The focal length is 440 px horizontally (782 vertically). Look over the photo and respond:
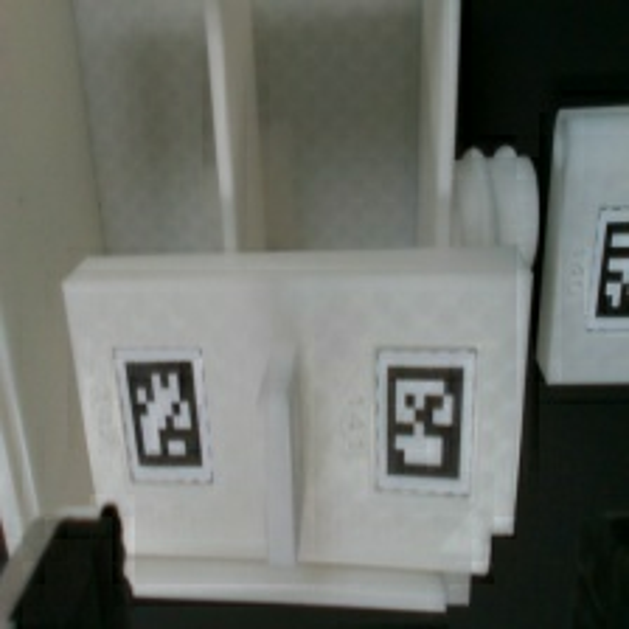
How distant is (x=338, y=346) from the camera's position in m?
0.119

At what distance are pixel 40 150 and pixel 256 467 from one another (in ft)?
0.313

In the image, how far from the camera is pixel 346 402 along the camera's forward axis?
0.123 meters

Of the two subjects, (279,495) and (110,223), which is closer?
(279,495)

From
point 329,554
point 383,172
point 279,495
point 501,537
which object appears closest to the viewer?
point 279,495

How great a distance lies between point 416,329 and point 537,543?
11.7 cm

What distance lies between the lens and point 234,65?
0.432ft

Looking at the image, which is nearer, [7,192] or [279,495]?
[279,495]

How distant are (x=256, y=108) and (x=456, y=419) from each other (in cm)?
9.3

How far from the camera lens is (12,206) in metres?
0.138

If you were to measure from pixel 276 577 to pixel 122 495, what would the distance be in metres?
0.050

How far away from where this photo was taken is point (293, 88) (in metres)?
0.159

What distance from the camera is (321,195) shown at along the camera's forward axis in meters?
0.167

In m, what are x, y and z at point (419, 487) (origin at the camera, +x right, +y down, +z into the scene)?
(0.029, 0.028, 0.126)

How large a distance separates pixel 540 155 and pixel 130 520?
0.510 ft

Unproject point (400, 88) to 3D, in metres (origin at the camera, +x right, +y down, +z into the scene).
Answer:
(0.029, -0.044, 0.157)

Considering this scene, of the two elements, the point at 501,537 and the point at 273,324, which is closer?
the point at 273,324

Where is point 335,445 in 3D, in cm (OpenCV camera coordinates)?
(0.5, 2.2, 12.6)

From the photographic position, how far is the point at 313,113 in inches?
6.32

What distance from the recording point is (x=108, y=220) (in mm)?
176

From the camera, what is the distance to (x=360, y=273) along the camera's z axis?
0.115 meters

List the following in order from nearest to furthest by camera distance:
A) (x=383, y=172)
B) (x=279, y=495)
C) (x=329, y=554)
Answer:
(x=279, y=495), (x=329, y=554), (x=383, y=172)

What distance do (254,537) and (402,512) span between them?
45mm
